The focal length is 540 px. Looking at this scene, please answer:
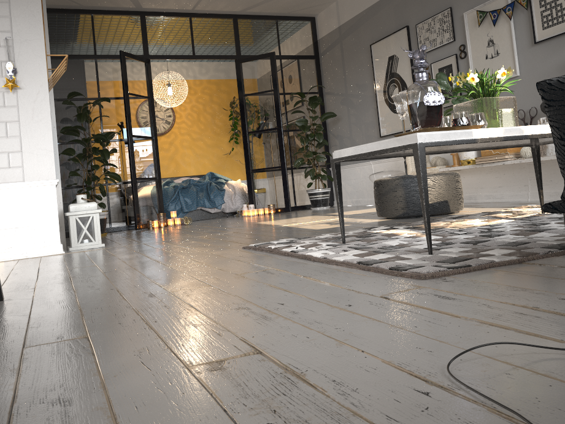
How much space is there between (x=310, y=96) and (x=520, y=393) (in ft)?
25.6

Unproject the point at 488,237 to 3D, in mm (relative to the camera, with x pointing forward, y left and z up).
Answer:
(2606, -971, -117)

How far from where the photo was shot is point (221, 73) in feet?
34.5

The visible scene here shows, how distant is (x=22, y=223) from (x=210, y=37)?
176 inches

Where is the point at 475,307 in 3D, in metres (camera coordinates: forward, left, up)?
(1.36, -0.47, -0.23)

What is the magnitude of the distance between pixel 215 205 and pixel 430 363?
7209mm

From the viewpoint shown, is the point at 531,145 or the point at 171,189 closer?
the point at 531,145

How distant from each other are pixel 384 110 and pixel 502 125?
436 centimetres

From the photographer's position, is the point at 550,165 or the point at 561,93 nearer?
the point at 561,93

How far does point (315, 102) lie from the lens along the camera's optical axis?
25.6 feet

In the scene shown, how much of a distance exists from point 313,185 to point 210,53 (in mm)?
2523

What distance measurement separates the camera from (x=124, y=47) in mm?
7229

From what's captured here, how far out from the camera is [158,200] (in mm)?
7351

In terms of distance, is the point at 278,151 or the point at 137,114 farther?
the point at 278,151

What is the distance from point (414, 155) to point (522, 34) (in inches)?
136

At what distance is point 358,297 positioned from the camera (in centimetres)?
161

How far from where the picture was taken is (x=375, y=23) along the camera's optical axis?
22.8 ft

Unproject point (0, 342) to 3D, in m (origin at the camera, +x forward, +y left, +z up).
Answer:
(1.47, 0.76, -0.35)

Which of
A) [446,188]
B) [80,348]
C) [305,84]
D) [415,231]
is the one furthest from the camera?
[305,84]

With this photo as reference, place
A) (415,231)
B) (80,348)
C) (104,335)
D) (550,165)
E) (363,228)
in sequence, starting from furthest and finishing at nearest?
1. (550,165)
2. (363,228)
3. (415,231)
4. (104,335)
5. (80,348)

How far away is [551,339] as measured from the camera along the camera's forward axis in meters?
1.07

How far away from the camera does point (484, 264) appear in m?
1.88

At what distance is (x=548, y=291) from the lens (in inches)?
57.3
